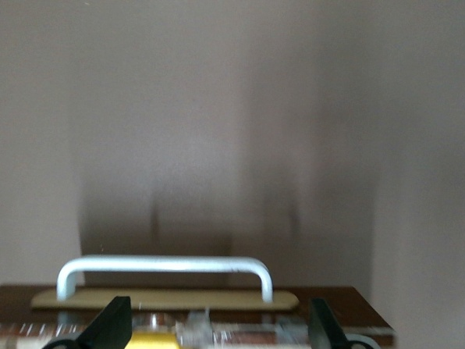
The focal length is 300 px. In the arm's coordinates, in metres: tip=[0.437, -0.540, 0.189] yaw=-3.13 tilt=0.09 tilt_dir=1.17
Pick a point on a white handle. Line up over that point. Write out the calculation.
White handle: pixel (102, 263)
Going straight down, the gripper lands at: (237, 213)
Error right in the picture: about -0.109 m
Error up in the picture: about -0.013 m
Picture right, in the arm's axes = (cos(yaw), sin(yaw)) = (cos(-3.13), sin(-3.13)) = (-1.000, -0.012)
Picture up, in the arm's axes = (-sin(yaw), cos(yaw)) = (0.012, -1.000)
Move = error right * picture right + error up * picture up = -0.109 * (-1.000, -0.012) + (-0.013) * (0.012, -1.000) = (0.109, 0.014) m
Target = tip + move = (0.437, -0.540) + (0.109, 0.014) = (0.546, -0.526) m
Length of the move = sqrt(0.109^2 + 0.014^2) = 0.110 m
Lined up to begin with (within 0.02 m)? 0.110 >= 0.02, so no
